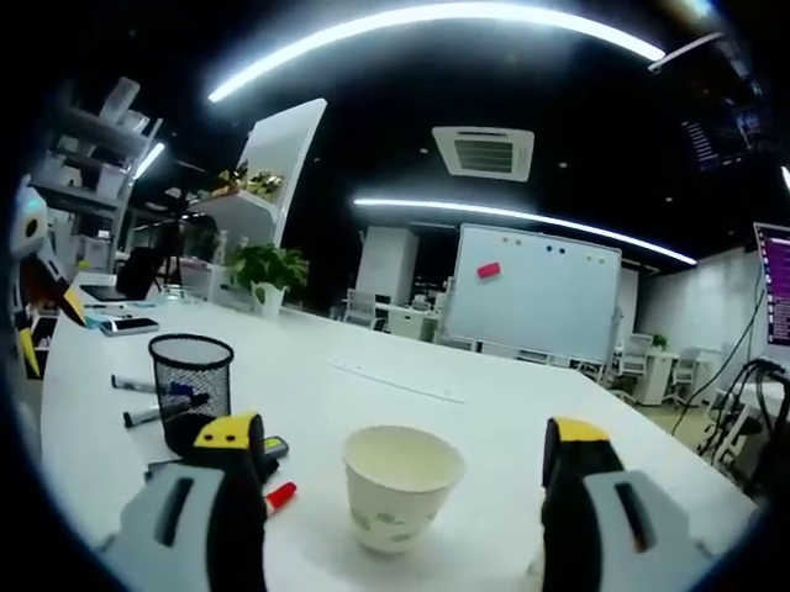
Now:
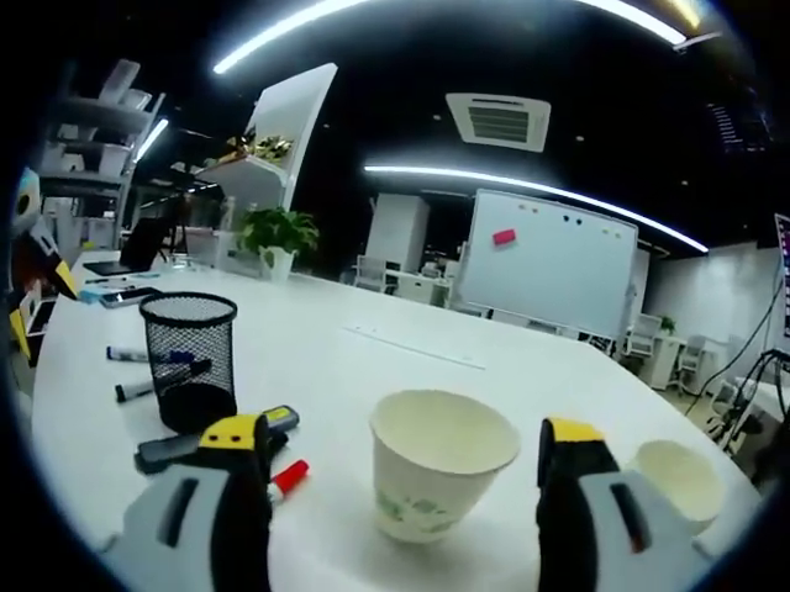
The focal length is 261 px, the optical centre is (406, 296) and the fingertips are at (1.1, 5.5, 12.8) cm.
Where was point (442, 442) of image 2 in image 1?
[400, 468]
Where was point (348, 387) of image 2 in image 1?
[333, 421]
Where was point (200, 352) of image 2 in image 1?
[202, 389]
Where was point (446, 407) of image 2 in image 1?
[408, 441]
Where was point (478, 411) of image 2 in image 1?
[435, 444]
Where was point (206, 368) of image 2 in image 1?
[205, 400]
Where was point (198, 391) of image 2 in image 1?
[198, 421]
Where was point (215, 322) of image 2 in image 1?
[215, 365]
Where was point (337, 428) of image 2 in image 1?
[322, 456]
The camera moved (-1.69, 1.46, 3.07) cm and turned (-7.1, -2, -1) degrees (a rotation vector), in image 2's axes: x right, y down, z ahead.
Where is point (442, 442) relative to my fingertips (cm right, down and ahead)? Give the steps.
Same point in image 1: (400, 468)
Lens distortion: too large to triangulate
Depth ≈ 10.6 cm
Right of the camera ≈ 1.6 cm
Down from the camera ≈ 6.7 cm
Offset = (right, down, depth) − fingertips = (1.6, 6.7, 10.6) − (1.1, 5.5, 12.8) = (0.5, 1.2, -2.2) cm
Between the fingers? maybe
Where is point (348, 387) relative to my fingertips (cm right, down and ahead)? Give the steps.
Same point in image 1: (333, 421)
Lens distortion: too large to triangulate
Depth ≈ 29.0 cm
Right of the camera ≈ -6.8 cm
Down from the camera ≈ 10.8 cm
Offset = (right, down, depth) − fingertips = (-6.8, 10.8, 29.0) − (1.1, 5.5, 12.8) = (-7.9, 5.3, 16.2) cm
Between the fingers? no
